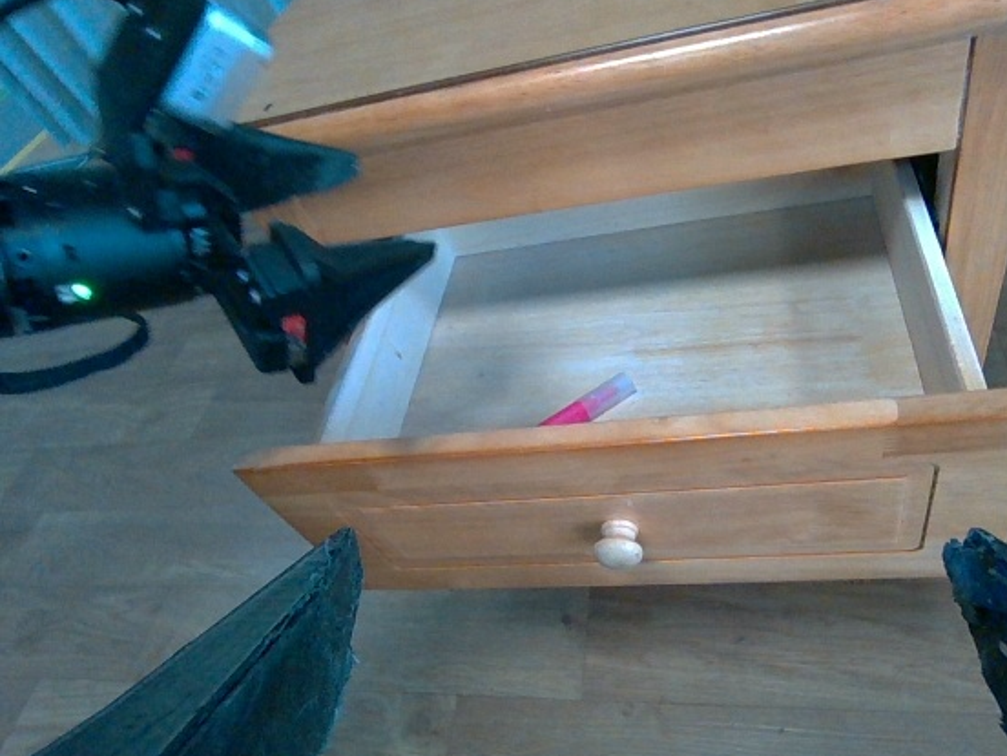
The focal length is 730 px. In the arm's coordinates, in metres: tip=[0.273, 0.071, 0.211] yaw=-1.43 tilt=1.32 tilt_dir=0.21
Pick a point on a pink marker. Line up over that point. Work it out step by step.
Pink marker: at (613, 391)
Spot straight below the gripper: below the image
Gap right in the image ≈ -0.057 m
Gap up in the image ≈ 0.269 m
Image right, in the arm's axes = (cos(yaw), sin(yaw)) = (cos(-1.43), sin(-1.43)) = (0.140, -0.990)
Image up, in the arm's axes = (-sin(yaw), cos(yaw)) = (0.990, 0.140)
Move = gap right × image right + gap up × image up = -0.057 × (0.140, -0.990) + 0.269 × (0.990, 0.140) = (0.258, 0.094) m
Target = tip + move = (0.273, 0.071) + (0.258, 0.094) = (0.531, 0.165) m
Distance to move = √(0.258² + 0.094²) = 0.275 m
Lined up to begin with (within 0.02 m)? 0.275 ≥ 0.02, so no
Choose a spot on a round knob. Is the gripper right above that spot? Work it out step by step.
Round knob: at (617, 552)
Spot straight below the gripper: below the image
Gap right in the image ≈ -0.051 m
Gap up in the image ≈ 0.131 m
Image right, in the arm's axes = (cos(yaw), sin(yaw)) = (cos(-1.43), sin(-1.43)) = (0.140, -0.990)
Image up, in the arm's axes = (-sin(yaw), cos(yaw)) = (0.990, 0.140)
Move = gap right × image right + gap up × image up = -0.051 × (0.140, -0.990) + 0.131 × (0.990, 0.140) = (0.123, 0.069) m
Target = tip + move = (0.273, 0.071) + (0.123, 0.069) = (0.396, 0.140) m
Distance to move = √(0.123² + 0.069²) = 0.141 m
Lined up (within 0.02 m)? 0.141 ≥ 0.02, so no
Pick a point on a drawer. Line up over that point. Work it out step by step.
Drawer: at (812, 430)
Spot straight below the gripper: below the image
Gap right in the image ≈ 0.044 m
Gap up in the image ≈ 0.136 m
Image right, in the arm's axes = (cos(yaw), sin(yaw)) = (cos(-1.43), sin(-1.43)) = (0.140, -0.990)
Image up, in the arm's axes = (-sin(yaw), cos(yaw)) = (0.990, 0.140)
Move = gap right × image right + gap up × image up = 0.044 × (0.140, -0.990) + 0.136 × (0.990, 0.140) = (0.141, -0.025) m
Target = tip + move = (0.273, 0.071) + (0.141, -0.025) = (0.414, 0.046) m
Distance to move = √(0.141² + (-0.025)²) = 0.143 m
Lined up to begin with (within 0.02 m)? 0.143 ≥ 0.02, so no
